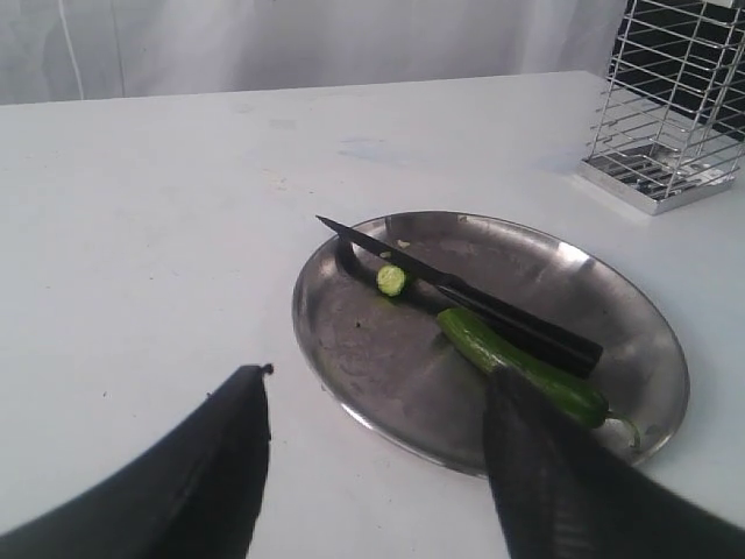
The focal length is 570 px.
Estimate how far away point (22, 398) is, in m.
0.293
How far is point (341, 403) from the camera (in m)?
0.305
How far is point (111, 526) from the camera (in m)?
0.064
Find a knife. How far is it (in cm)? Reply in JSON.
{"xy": [489, 309], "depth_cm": 37.2}
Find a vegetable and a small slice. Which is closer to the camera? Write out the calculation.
Vegetable: pixel (472, 335), depth ≈ 34.1 cm
Small slice: pixel (390, 280), depth ≈ 39.4 cm
Depths: 34.1 < 39.4
Answer: vegetable
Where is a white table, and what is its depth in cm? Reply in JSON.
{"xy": [151, 232], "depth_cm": 43.9}
